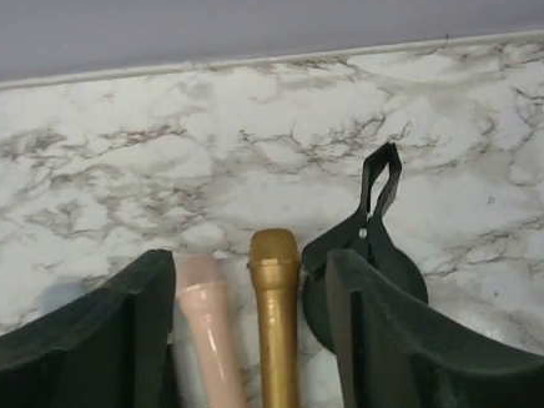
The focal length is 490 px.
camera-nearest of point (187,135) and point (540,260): Point (540,260).
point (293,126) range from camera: 50.8 cm.
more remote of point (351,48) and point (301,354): Point (351,48).
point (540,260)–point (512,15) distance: 24.2 cm.
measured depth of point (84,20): 49.3 cm.
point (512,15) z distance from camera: 48.1 cm.
